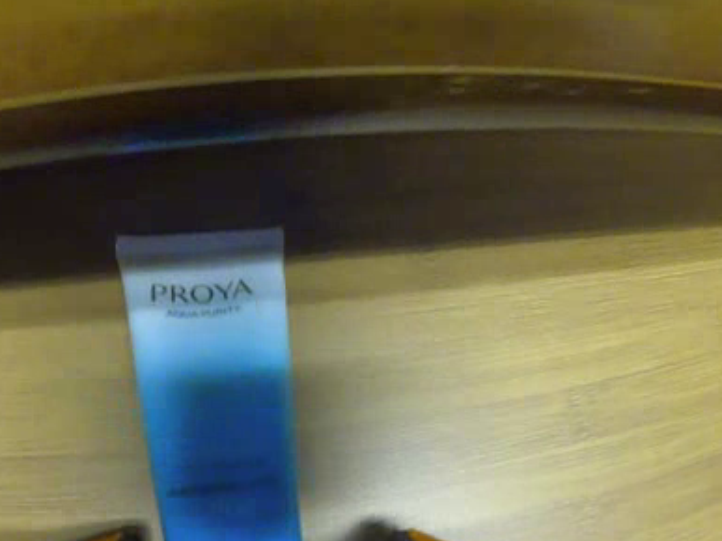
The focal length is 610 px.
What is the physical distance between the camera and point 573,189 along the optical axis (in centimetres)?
20.3

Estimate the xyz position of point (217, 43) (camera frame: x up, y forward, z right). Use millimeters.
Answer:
(29, 61, -15)

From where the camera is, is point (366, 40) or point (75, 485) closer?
point (366, 40)

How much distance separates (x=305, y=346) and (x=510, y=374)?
60 mm

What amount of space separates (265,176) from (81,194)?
5.7 cm

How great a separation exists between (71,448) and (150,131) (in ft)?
0.392

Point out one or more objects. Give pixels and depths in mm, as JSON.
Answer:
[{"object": "drawer", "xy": [555, 387], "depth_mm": 173}, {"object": "countertop", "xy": [219, 4], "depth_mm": 64}]

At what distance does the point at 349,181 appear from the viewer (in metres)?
0.187

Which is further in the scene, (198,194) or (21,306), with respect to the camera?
(198,194)

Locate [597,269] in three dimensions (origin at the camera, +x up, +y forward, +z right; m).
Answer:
(0.001, 0.192, 0.079)

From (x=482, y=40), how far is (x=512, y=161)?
139 millimetres

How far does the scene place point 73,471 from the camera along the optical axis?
140mm

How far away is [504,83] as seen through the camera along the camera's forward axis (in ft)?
0.219

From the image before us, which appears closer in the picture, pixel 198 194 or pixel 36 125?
pixel 36 125

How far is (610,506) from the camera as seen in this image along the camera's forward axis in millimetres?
160

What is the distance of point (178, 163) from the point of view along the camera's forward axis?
0.179 meters

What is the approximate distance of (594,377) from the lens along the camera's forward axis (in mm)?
176

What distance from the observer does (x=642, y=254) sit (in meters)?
0.198
